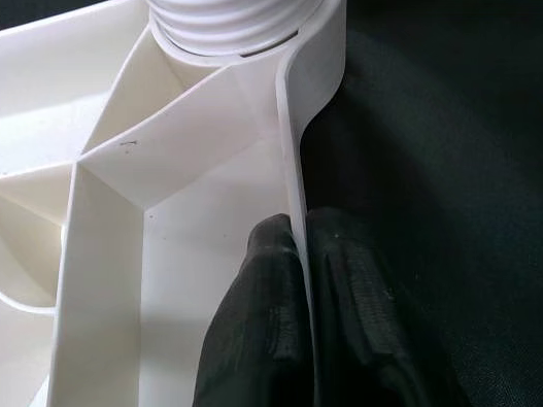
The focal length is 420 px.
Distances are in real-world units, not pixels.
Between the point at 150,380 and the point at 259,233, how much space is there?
72mm

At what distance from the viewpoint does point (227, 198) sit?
0.475ft

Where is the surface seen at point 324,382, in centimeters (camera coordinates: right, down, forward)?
(0.8, 2.9, 6.7)

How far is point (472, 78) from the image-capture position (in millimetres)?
143

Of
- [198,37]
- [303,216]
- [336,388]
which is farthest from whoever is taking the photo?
[198,37]

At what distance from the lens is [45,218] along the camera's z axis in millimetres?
151

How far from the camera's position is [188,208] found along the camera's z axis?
5.83 inches

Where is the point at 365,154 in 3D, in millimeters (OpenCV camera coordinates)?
(31, -16, 140)

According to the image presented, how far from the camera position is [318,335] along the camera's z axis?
0.068 metres

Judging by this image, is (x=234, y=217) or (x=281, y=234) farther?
(x=234, y=217)

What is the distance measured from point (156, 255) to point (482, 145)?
0.112m

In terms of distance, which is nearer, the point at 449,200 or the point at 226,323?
the point at 226,323

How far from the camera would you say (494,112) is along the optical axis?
0.135 m

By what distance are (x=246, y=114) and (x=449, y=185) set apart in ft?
0.216

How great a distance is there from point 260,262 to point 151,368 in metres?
0.076

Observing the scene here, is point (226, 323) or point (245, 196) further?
point (245, 196)

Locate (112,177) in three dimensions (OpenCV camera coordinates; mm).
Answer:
(-52, -8, 138)

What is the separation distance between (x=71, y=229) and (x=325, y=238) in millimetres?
79

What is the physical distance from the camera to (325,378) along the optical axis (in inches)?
2.60

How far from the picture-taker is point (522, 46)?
0.471 ft

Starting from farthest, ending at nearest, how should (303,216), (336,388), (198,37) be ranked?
1. (198,37)
2. (303,216)
3. (336,388)

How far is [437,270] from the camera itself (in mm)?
116

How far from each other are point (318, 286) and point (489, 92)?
10.7 centimetres
